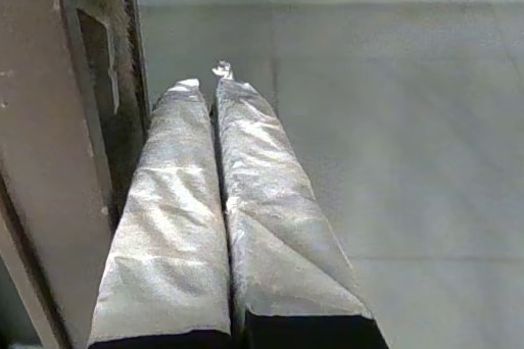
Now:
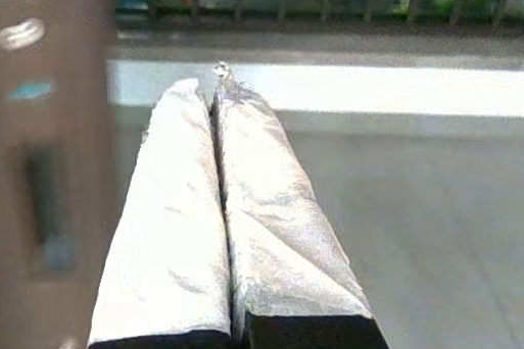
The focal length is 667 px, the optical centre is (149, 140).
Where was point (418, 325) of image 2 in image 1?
[475, 220]
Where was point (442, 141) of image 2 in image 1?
[514, 8]
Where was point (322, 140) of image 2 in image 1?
[373, 12]
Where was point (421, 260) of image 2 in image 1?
[482, 147]
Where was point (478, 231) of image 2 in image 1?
out of view
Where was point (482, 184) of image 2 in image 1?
out of view
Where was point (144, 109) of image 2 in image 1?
out of view
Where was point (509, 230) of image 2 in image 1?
out of view
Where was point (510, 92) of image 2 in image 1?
out of view
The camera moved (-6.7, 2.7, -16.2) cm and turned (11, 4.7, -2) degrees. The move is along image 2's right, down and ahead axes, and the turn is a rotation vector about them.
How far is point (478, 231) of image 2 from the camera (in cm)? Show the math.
Match in image 1: out of view, so can't triangulate
Depth ≈ 184.1 cm
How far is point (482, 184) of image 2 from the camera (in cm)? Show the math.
Match in image 1: out of view, so can't triangulate
Depth ≈ 199.5 cm
